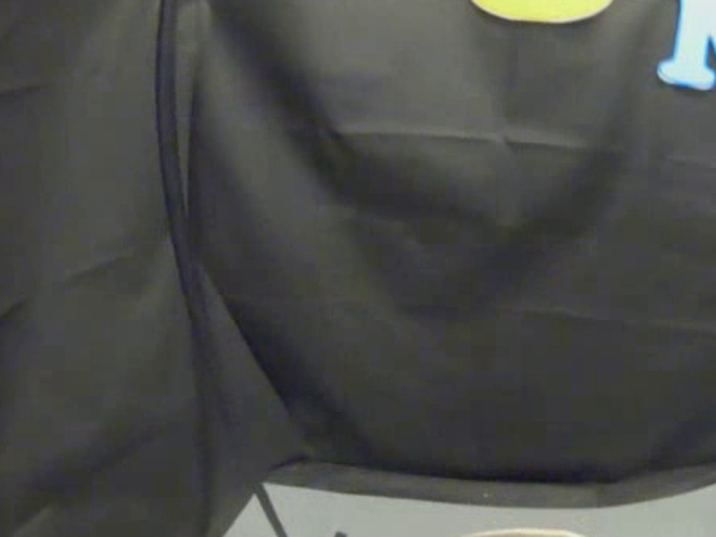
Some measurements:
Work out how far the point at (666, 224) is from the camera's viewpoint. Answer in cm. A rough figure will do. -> 83 centimetres.
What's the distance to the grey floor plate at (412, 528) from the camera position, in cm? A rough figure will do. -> 105 centimetres.
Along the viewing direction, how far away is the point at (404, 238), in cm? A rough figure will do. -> 99 centimetres.
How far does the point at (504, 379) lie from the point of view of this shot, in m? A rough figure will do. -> 1.06 metres.
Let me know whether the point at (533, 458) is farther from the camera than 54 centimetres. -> Yes.
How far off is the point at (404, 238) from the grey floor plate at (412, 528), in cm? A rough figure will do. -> 76 centimetres.
